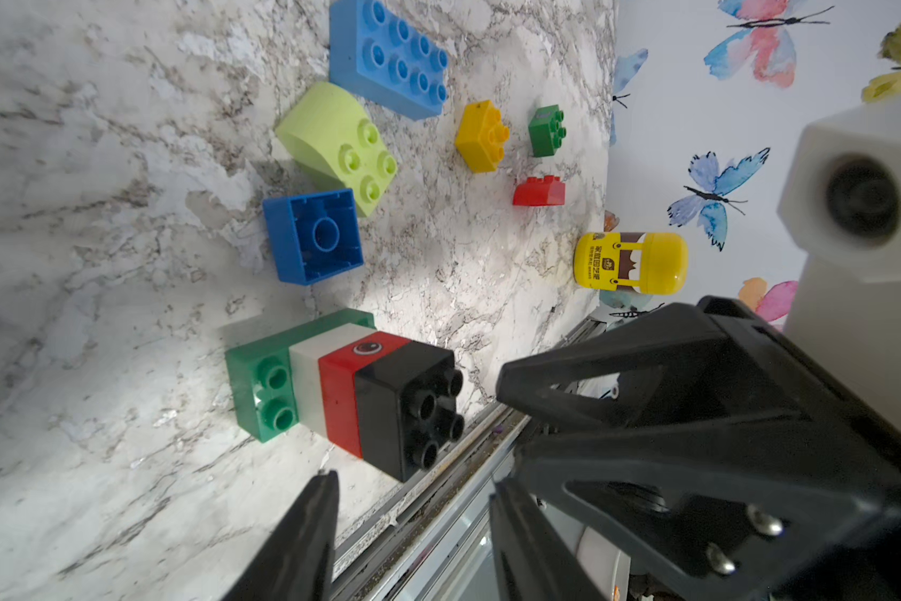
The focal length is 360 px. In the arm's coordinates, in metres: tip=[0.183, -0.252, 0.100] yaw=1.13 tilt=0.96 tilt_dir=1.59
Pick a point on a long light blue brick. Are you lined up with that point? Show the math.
Long light blue brick: pixel (387, 54)
Where the gripper would land if lowered straight down: (265, 414)
Offset right in the picture ≈ 0.060 m
Offset up in the picture ≈ 0.143 m
Picture right, in the arm's axes = (cos(yaw), sin(yaw)) = (cos(1.13), sin(1.13)) = (0.427, 0.904)
Picture up, in the arm's axes = (-sin(yaw), cos(yaw)) = (-0.904, 0.427)
Move = offset right × picture right + offset up × picture up = 0.060 × (0.427, 0.904) + 0.143 × (-0.904, 0.427) = (-0.104, 0.115) m
New position = tip + move = (0.183, -0.252) + (-0.104, 0.115) = (0.079, -0.137) m
Distance to move = √((-0.104)² + 0.115²) = 0.155 m
Lined up (within 0.02 m)? 0.155 ≥ 0.02, so no
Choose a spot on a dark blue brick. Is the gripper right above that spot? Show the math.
Dark blue brick: pixel (312, 234)
Where the gripper would land if lowered straight down: (265, 414)
Offset right in the picture ≈ 0.020 m
Offset up in the picture ≈ 0.065 m
Picture right, in the arm's axes = (cos(yaw), sin(yaw)) = (cos(1.13), sin(1.13)) = (0.427, 0.904)
Picture up, in the arm's axes = (-sin(yaw), cos(yaw)) = (-0.904, 0.427)
Move = offset right × picture right + offset up × picture up = 0.020 × (0.427, 0.904) + 0.065 × (-0.904, 0.427) = (-0.050, 0.046) m
New position = tip + move = (0.183, -0.252) + (-0.050, 0.046) = (0.133, -0.206) m
Distance to move = √((-0.050)² + 0.046²) = 0.068 m
Lined up (within 0.02 m)? 0.068 ≥ 0.02, so no
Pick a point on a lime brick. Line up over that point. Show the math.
Lime brick: pixel (337, 142)
Where the gripper would land if lowered straight down: (265, 414)
Offset right in the picture ≈ 0.035 m
Offset up in the picture ≈ 0.102 m
Picture right, in the arm's axes = (cos(yaw), sin(yaw)) = (cos(1.13), sin(1.13)) = (0.427, 0.904)
Picture up, in the arm's axes = (-sin(yaw), cos(yaw)) = (-0.904, 0.427)
Move = offset right × picture right + offset up × picture up = 0.035 × (0.427, 0.904) + 0.102 × (-0.904, 0.427) = (-0.077, 0.075) m
New position = tip + move = (0.183, -0.252) + (-0.077, 0.075) = (0.106, -0.177) m
Distance to move = √((-0.077)² + 0.075²) = 0.107 m
Lined up already (within 0.02 m)? 0.107 ≥ 0.02, so no
